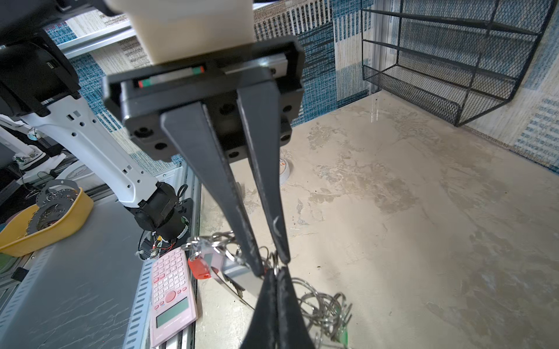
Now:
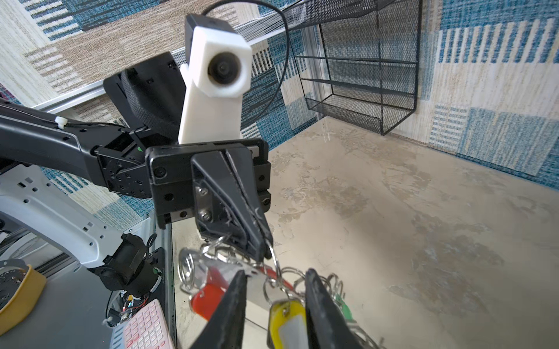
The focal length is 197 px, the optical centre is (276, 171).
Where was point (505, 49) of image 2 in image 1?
out of view
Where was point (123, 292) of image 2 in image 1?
[154, 232]
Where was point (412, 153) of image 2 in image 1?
[487, 155]
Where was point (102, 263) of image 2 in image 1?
[137, 205]
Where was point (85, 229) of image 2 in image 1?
[124, 171]
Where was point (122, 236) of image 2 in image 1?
[157, 183]
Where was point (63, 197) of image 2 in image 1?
[107, 135]
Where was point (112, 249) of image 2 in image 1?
[147, 194]
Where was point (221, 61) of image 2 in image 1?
moved
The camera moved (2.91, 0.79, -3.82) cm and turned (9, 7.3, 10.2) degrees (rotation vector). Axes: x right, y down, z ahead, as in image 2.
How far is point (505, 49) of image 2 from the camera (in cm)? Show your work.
Match in image 1: out of view, so can't triangulate
Depth by eye ≈ 34.6 cm
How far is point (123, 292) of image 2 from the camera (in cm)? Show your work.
Match in image 1: (154, 232)
Lens distortion: small, but non-square pixels can throw off triangulation
Depth by eye ≈ 46.8 cm
